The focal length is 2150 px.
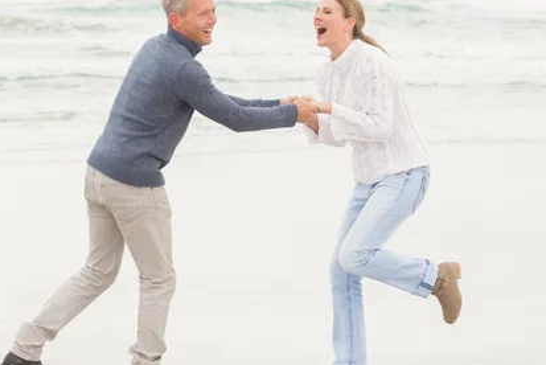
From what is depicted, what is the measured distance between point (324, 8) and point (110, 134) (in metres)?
1.01

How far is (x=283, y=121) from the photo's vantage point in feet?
27.3

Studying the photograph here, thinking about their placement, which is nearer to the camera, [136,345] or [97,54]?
[136,345]

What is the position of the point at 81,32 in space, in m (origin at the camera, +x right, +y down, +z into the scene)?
(-3.51, -2.75, 39.24)

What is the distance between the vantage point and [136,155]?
26.7 feet

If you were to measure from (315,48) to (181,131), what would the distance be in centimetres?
2885

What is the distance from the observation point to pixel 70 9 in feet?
140

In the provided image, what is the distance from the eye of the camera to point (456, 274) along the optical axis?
892cm

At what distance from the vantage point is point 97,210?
8.48m

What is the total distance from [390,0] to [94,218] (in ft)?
128

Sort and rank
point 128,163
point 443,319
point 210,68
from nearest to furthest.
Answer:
point 128,163, point 443,319, point 210,68

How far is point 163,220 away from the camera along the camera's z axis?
8.31 metres

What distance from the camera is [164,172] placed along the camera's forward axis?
17476 mm

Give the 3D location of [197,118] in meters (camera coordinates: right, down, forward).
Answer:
(-0.80, -0.68, 22.76)

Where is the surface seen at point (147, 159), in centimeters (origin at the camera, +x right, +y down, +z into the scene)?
(-48, -9, 817)

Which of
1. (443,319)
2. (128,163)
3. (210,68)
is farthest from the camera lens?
(210,68)

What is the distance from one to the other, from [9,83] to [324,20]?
890 inches

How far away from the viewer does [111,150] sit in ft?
26.9

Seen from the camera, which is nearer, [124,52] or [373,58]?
[373,58]

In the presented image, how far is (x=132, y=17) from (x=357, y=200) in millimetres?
33525

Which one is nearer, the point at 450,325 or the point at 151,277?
the point at 151,277

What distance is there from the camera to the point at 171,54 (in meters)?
8.11

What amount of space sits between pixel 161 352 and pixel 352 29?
1.50 meters
